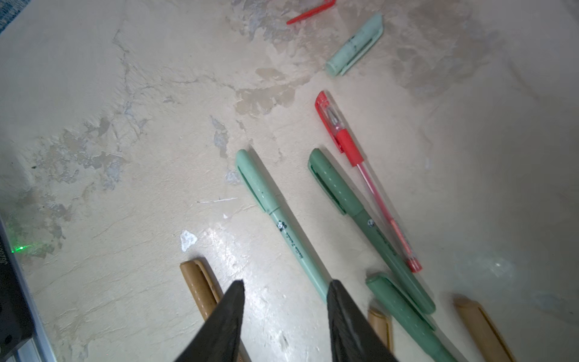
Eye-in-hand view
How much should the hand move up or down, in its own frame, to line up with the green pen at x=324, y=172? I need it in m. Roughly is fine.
0.02 metres up

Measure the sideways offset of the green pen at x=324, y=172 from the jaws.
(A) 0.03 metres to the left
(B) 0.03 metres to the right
B

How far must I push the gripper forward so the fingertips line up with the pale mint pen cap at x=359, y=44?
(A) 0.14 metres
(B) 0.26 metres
A

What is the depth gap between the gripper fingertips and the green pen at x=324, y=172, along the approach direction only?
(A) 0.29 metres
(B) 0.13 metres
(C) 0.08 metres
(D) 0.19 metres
C

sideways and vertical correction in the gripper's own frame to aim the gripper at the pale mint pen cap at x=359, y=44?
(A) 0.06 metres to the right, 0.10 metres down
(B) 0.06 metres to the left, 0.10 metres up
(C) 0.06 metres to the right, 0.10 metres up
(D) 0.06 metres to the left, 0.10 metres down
C

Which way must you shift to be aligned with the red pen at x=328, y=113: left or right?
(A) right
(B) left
A

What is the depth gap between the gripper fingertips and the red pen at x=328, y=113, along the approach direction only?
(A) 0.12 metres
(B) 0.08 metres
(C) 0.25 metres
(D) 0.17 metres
A

